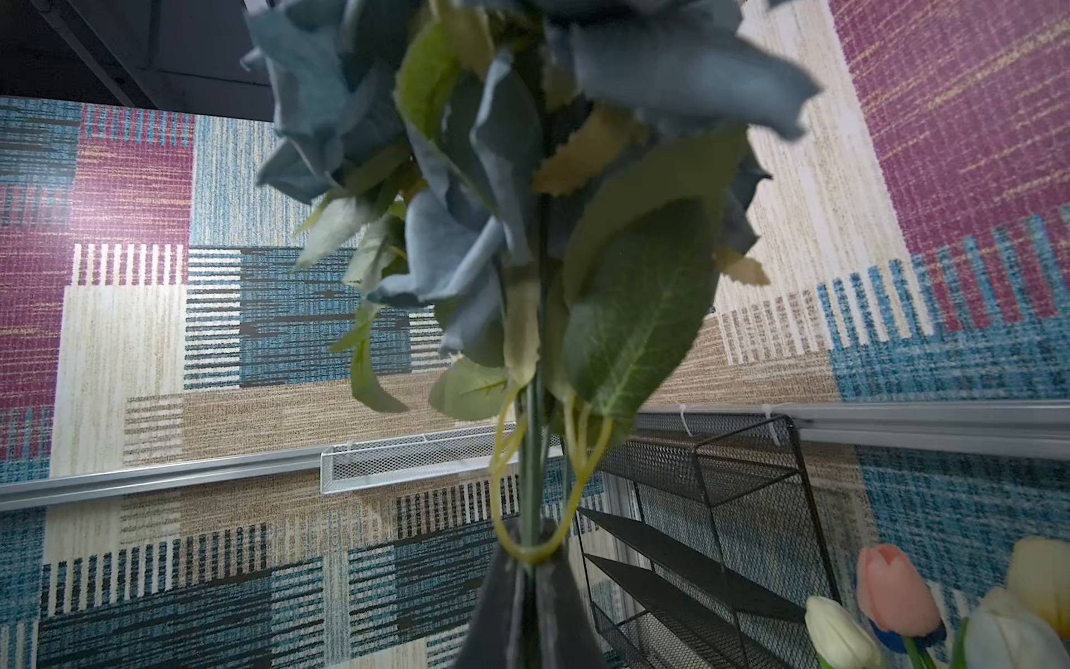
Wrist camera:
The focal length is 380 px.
At a 7 centimeters opening, is the orange flower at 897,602 narrow enough for the gripper fingers?
1: No
2: Yes
2
Toward the cream tulip at 845,644, how far does the orange flower at 897,602 need to go in each camera direction: left/right, up/down, forward/back?
1: left 1.1 centimeters, down 3.8 centimeters, forward 2.1 centimeters
2: left 1.1 centimeters, up 3.8 centimeters, forward 2.1 centimeters
1
